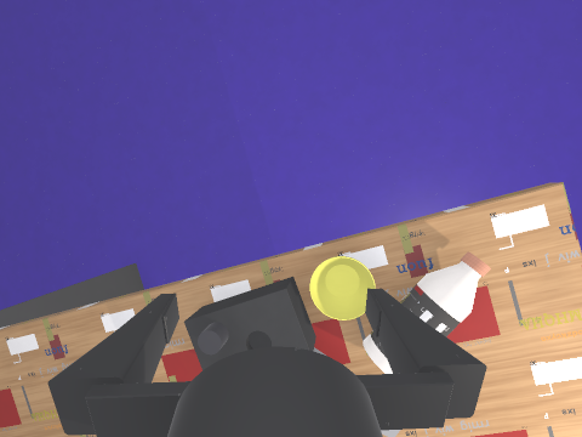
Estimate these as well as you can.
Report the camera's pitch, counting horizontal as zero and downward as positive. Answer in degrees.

79

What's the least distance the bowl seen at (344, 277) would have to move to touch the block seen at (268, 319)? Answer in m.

0.021

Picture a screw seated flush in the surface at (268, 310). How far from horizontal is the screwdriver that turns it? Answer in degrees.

90

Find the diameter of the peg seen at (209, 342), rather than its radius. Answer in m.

0.031

